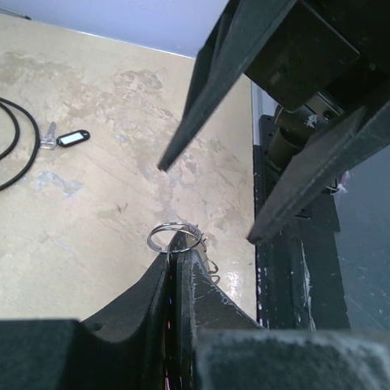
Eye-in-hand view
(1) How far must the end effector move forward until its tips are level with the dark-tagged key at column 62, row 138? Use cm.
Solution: 30.4 cm.
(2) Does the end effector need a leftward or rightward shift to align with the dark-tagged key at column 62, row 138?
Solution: Left.
